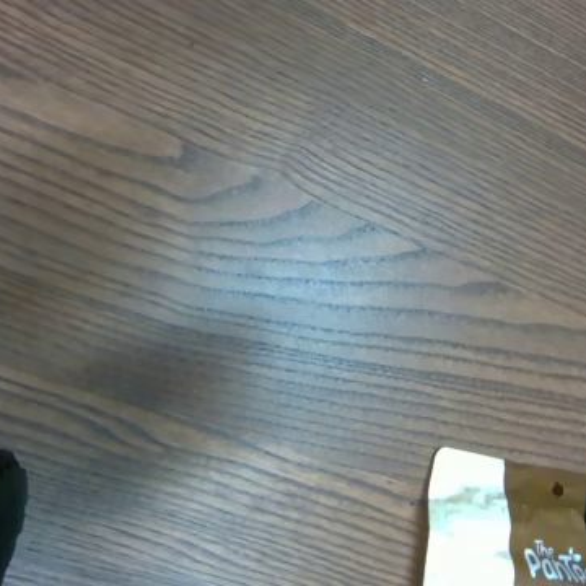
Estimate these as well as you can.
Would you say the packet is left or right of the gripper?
From what I can see, right.
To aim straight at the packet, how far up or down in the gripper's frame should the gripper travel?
A correction of 15.3 centimeters down.
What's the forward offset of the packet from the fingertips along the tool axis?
13.2 centimeters more.
